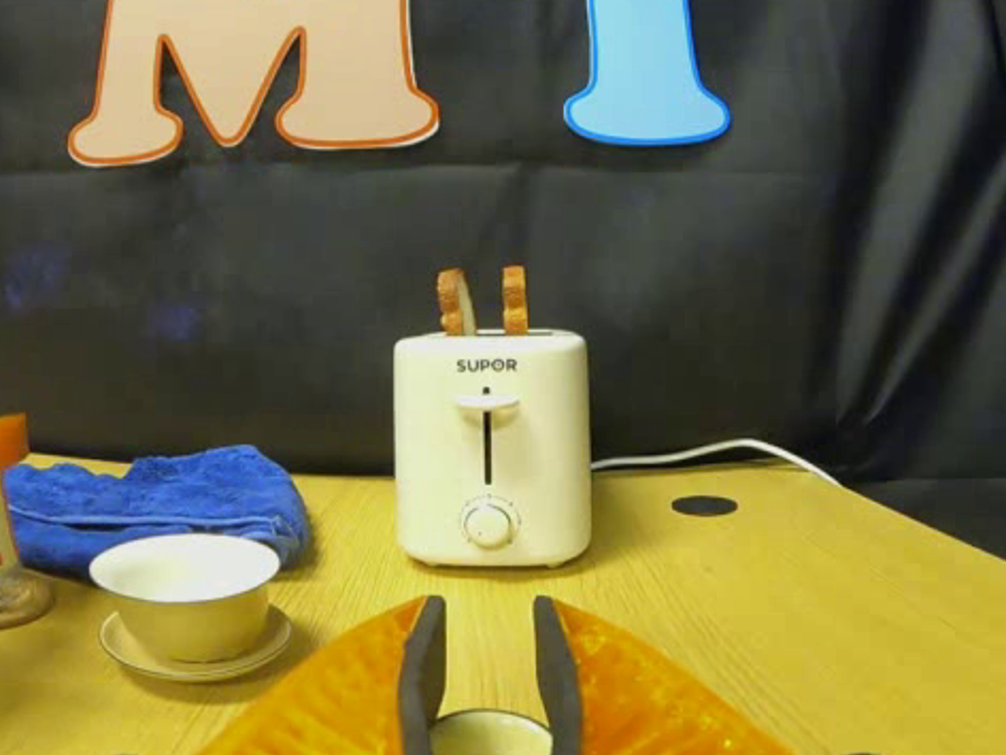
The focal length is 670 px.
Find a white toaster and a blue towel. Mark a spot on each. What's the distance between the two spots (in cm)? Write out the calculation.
White toaster: at (490, 390), depth ≈ 41.1 cm
Blue towel: at (215, 490), depth ≈ 46.3 cm
Gap in the image plane ≈ 23.0 cm
Depth gap = 46.3 − 41.1 = 5.2 cm
Total distance = √(gap in the image plane² + depth gap²) = √(23.0² + 5.2²) = 23.6 cm
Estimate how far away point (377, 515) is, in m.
0.56
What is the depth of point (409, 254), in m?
0.65
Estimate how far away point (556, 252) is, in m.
0.65
